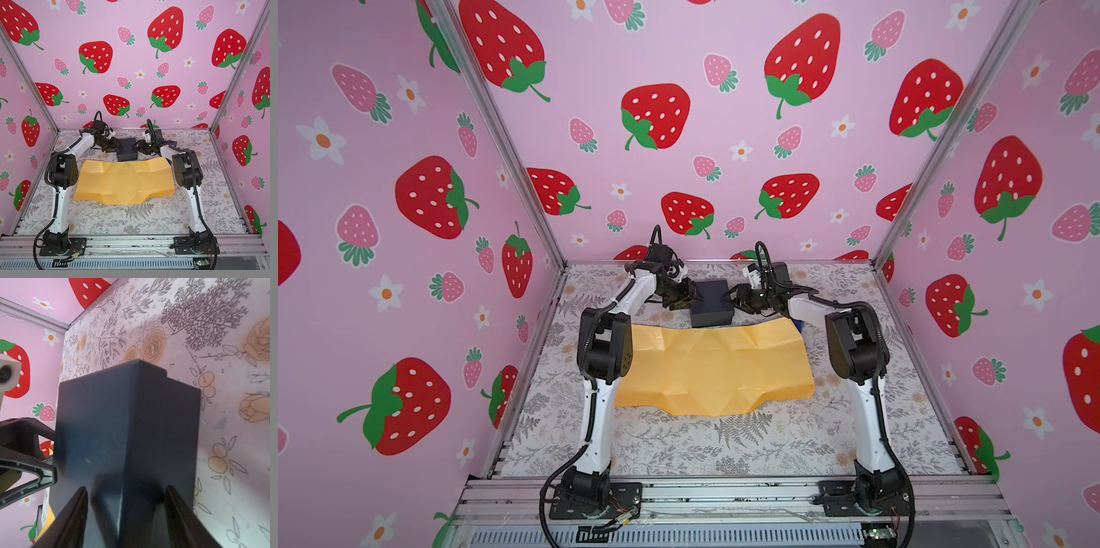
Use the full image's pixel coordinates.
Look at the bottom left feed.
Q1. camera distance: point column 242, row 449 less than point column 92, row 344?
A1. yes

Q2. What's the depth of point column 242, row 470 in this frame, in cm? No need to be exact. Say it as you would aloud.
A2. ten centimetres

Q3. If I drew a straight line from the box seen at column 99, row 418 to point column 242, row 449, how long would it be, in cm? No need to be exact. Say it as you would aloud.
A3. ten centimetres

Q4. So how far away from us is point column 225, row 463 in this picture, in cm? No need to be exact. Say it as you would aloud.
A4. eleven centimetres

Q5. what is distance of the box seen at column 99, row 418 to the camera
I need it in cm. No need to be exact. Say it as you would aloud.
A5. ten centimetres

